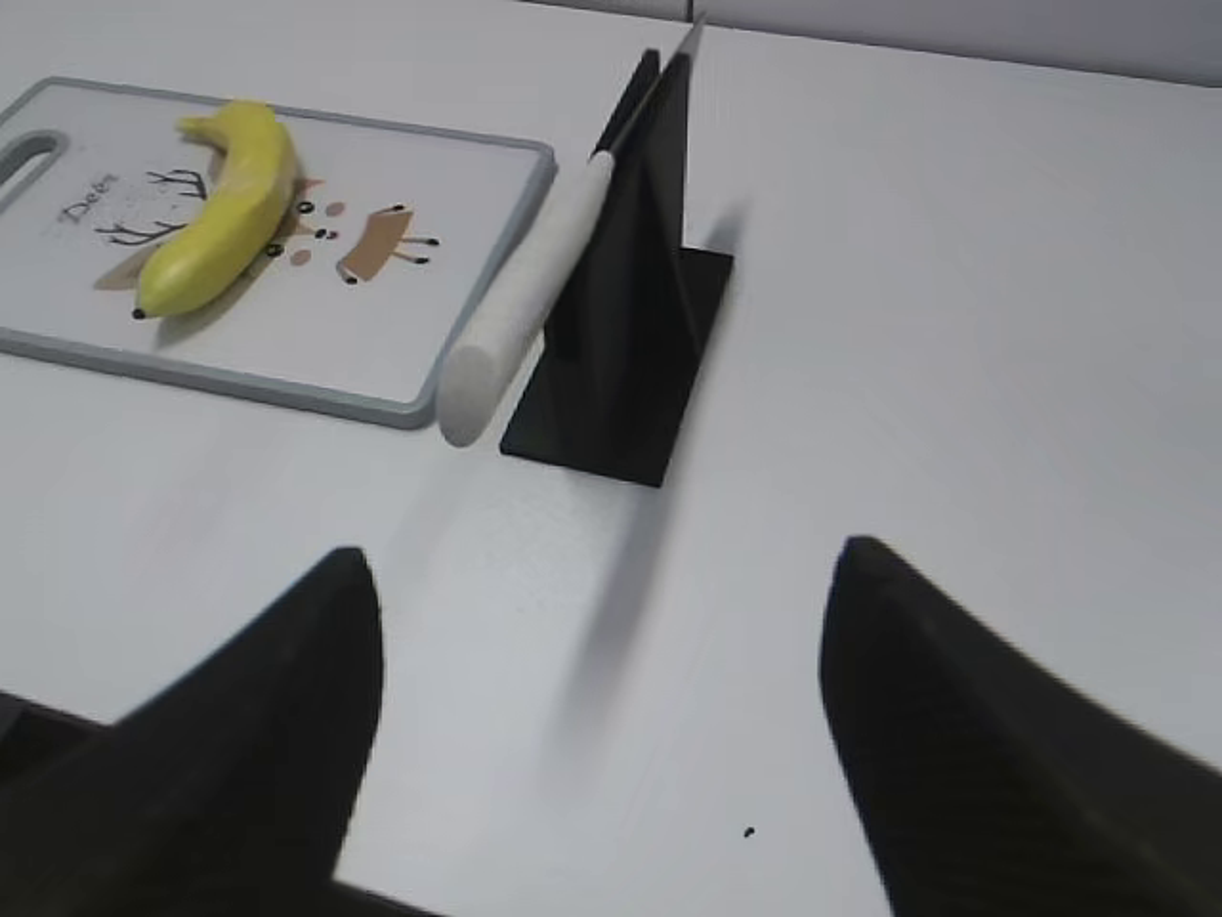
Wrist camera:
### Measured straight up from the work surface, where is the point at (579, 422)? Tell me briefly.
Its height is 1.3 in.

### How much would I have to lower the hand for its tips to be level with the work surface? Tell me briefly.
I'd estimate 9.2 in.

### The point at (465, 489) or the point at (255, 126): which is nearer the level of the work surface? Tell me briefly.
It's the point at (465, 489).

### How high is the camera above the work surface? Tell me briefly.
It's 13.6 in up.

